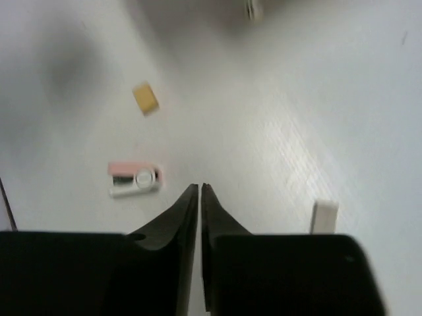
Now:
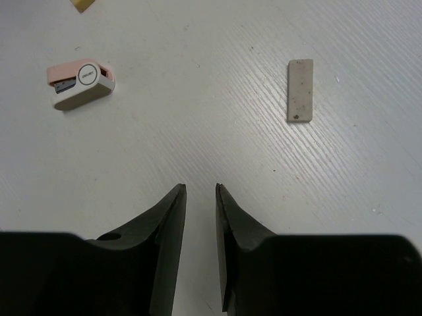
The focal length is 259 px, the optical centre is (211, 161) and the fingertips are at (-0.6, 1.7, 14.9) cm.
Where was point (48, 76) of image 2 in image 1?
[109, 169]
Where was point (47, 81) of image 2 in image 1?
[107, 172]
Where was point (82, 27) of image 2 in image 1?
[144, 129]
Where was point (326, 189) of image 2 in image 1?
out of view
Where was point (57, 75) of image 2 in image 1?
[117, 171]
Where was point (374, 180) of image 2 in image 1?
out of view
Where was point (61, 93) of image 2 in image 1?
[118, 186]
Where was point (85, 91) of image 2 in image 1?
[140, 192]
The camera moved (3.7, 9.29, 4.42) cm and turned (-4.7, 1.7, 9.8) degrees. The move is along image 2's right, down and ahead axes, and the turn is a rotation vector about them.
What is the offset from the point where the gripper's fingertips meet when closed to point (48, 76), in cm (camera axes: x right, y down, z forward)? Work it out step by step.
In image 1: (109, 169)
Lens distortion: small
Corrected for the turn = (109, 169) rotated by (4.7, -1.7, -9.8) degrees = (101, 166)
Shift in y = 166 − 76 = 90 px
Pixels from centre = 166 − 161 = 5 px
Depth = (focal length × move down − pixels from centre × move ahead) ÷ shift = (259 × 9.29 − 5 × 4.42) ÷ 90 = (2406.11 − 22.1) ÷ 90 = 2384.01 ÷ 90 = 26.5 cm
Right of the camera ≈ -16.9 cm
Down from the camera ≈ -9.0 cm
Offset = (right, down, depth) − fingertips = (-16.9, -9.0, 26.5) − (-0.6, 1.7, 14.9) = (-16.3, -10.7, 11.6) cm
Between the fingers? no
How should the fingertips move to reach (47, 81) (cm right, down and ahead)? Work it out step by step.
In image 1: (107, 172)
Lens distortion: small
Corrected for the turn = (107, 172) rotated by (4.7, -1.7, -9.8) degrees = (100, 169)
Shift in y = 169 − 81 = 88 px
Pixels from centre = 169 − 161 = 8 px
Depth = (focal length × move down − pixels from centre × move ahead) ÷ shift = (259 × 9.29 − 8 × 4.42) ÷ 88 = (2406.11 − 35.36) ÷ 88 = 2370.75 ÷ 88 = 26.9 cm
Right of the camera ≈ -17.3 cm
Down from the camera ≈ -8.4 cm
Offset = (right, down, depth) − fingertips = (-17.3, -8.4, 26.9) − (-0.6, 1.7, 14.9) = (-16.7, -10.1, 12.0) cm
Between the fingers? no
